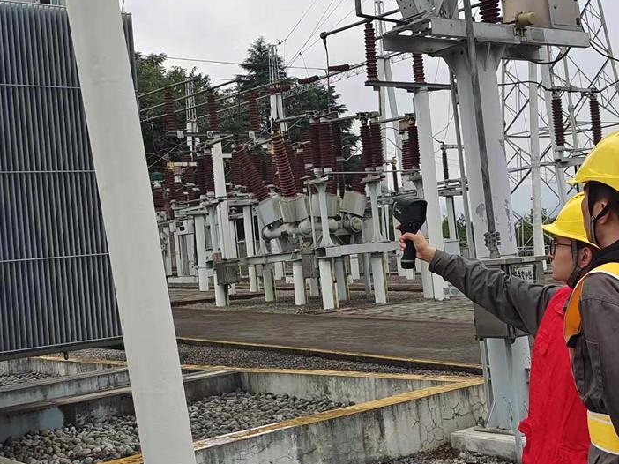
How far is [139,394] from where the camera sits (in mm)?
5515

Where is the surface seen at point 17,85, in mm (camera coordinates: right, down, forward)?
(-2729, -1370, 7785)

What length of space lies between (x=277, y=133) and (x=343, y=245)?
3781mm

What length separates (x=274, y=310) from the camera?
2424 centimetres

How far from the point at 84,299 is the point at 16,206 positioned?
109 cm

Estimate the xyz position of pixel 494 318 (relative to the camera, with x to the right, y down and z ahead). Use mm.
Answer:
(1478, 695, 6871)

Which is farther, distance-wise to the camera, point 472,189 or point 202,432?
point 202,432

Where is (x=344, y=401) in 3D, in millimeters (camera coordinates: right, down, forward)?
(393, 1940, 9765)

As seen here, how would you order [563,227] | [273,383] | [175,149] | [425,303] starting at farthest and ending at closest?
1. [175,149]
2. [425,303]
3. [273,383]
4. [563,227]

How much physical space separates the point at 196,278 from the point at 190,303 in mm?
10548

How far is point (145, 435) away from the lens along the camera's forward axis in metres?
5.51

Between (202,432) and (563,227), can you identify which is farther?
(202,432)

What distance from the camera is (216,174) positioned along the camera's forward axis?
2669cm

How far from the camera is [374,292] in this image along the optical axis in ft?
85.1

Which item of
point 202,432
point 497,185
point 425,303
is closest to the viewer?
point 497,185

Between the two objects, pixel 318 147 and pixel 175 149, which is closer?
pixel 318 147

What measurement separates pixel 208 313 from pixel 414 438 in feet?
58.8

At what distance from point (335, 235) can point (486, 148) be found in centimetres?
1770

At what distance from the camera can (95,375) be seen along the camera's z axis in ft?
36.8

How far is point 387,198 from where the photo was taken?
28.2 meters

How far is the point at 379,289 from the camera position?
76.1 ft

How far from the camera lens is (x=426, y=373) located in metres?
10.8

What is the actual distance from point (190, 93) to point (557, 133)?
43.8ft
